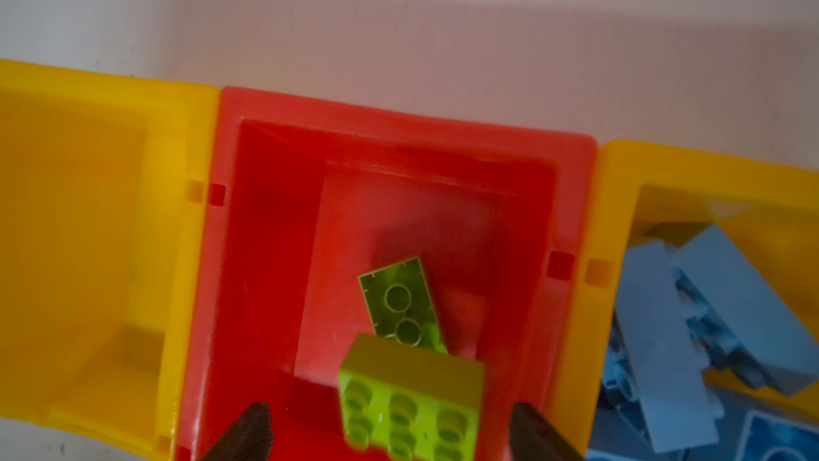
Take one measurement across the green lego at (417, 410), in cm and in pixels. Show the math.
True size ≈ 4.8 cm
Edges: (339, 390), (478, 426)
Apparent size = √((478 − 339)² + (426 − 390)²) = 144 px
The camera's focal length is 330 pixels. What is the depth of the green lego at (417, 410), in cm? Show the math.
Distance = focal length × true size ÷ apparent size = 330 × 4.8 ÷ 144 = 11.0 cm
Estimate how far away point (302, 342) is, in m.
0.19
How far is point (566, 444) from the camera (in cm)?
8.0
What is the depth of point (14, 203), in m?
0.15
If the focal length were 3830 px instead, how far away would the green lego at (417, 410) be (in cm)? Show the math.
Distance = focal length × true size ÷ apparent size = 3830 × 4.8 ÷ 144 = 127.7 cm
